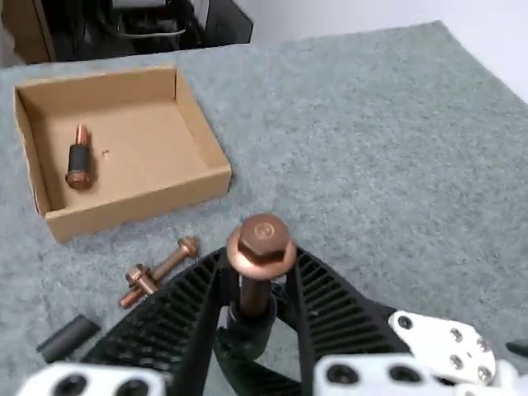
### How wide should I open the fingers to get around the loose sleeve located at x=66, y=338?
1.8 centimeters

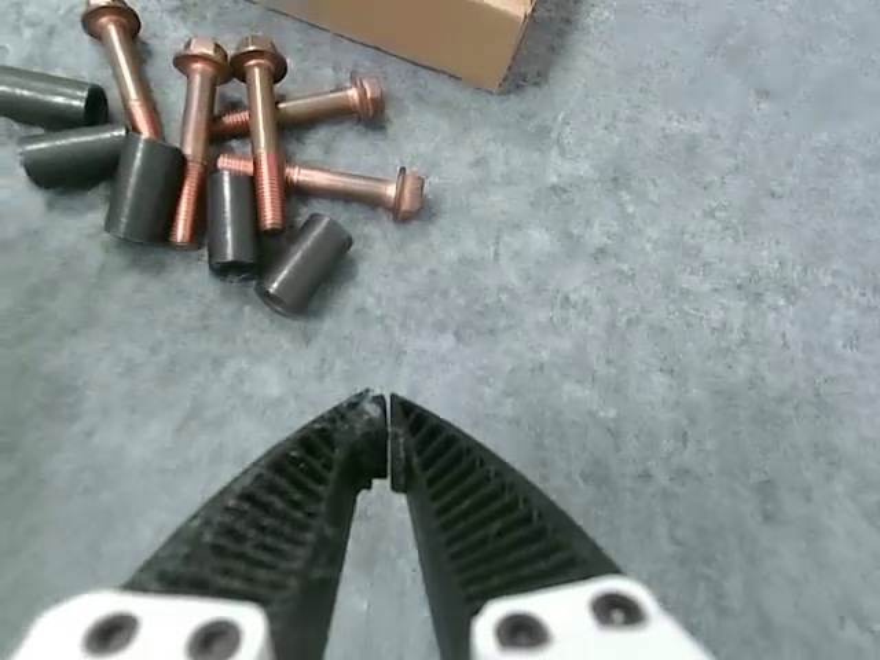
### How wide should I open the fingers to get around the outlying sleeve located at x=304, y=263?
1.7 centimeters

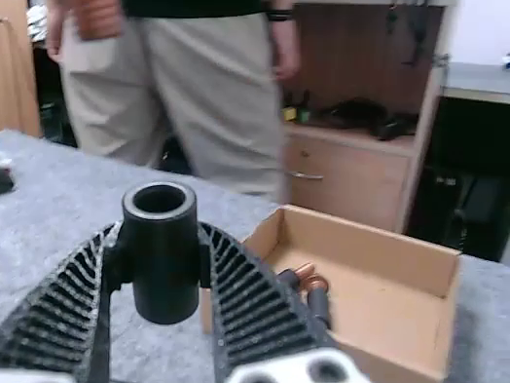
### How wide should I open the fingers to get around the sleeve located at x=159, y=251?
2.0 centimeters

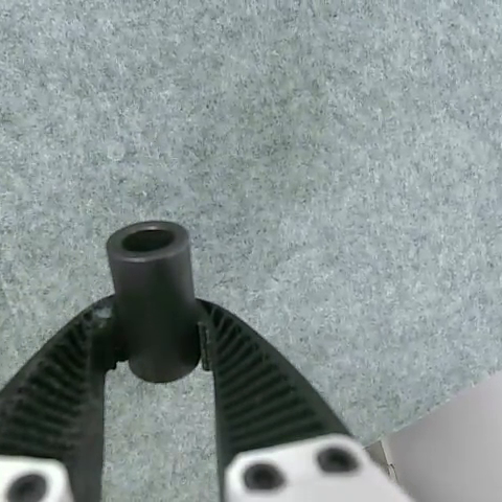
### How wide should I open the fingers to get around the black sleeve located at x=151, y=293?
2.1 centimeters

